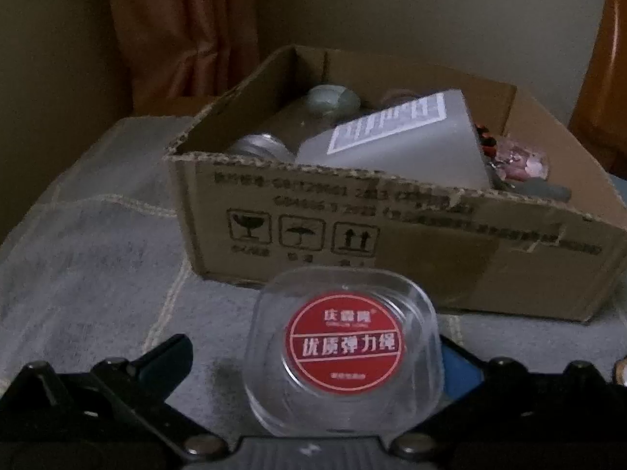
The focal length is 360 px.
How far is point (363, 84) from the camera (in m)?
0.33
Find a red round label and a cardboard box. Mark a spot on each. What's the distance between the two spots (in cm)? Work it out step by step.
Red round label: pixel (344, 341), depth ≈ 12.5 cm
Cardboard box: pixel (487, 251), depth ≈ 15.1 cm
Gap in the image plane ≈ 7.6 cm
Depth gap = 15.1 - 12.5 = 2.6 cm
Straight-line distance = √(gap in the image plane² + depth gap²) = √(7.6² + 2.6²) = 8.0 cm
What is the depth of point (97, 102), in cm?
49.2
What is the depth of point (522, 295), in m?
0.17
